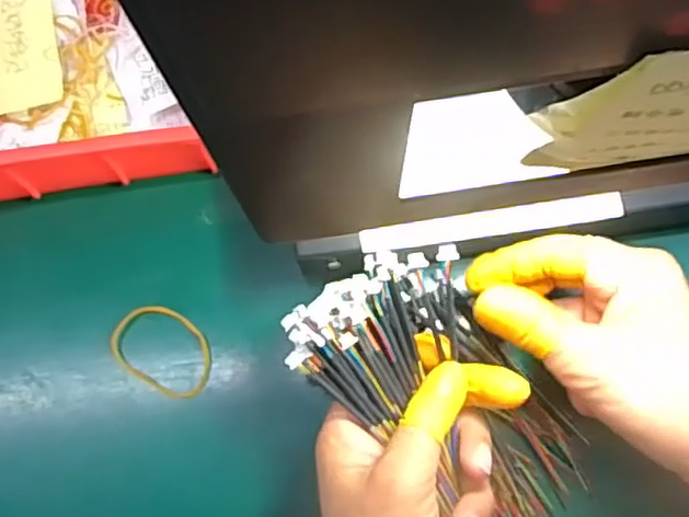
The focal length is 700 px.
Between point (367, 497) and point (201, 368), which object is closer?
point (367, 497)

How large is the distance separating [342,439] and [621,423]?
0.110 meters

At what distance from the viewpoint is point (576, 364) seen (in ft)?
0.885

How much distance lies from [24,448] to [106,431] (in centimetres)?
4.3

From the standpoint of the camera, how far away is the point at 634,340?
26.8 cm

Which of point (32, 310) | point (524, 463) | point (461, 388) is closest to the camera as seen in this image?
point (461, 388)

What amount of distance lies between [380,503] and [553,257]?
123 mm

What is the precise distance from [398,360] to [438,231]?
0.060 metres

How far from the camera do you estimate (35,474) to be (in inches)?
13.84

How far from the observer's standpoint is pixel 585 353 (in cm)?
27.0

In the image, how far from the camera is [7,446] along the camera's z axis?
1.163ft

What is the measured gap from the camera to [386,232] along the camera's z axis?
1.021ft

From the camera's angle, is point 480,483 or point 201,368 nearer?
point 480,483

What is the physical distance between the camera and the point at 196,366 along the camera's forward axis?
1.171 ft

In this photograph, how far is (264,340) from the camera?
0.359 metres

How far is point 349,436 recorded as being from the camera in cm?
29.7

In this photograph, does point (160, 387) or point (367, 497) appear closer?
point (367, 497)

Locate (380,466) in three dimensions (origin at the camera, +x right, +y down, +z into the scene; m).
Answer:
(0.014, 0.081, 0.274)

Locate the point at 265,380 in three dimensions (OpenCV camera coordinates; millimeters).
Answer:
(-40, 61, 353)

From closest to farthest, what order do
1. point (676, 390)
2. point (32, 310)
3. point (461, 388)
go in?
1. point (676, 390)
2. point (461, 388)
3. point (32, 310)

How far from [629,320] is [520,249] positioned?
0.178 feet

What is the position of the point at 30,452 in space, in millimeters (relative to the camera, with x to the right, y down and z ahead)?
(-159, 98, 353)
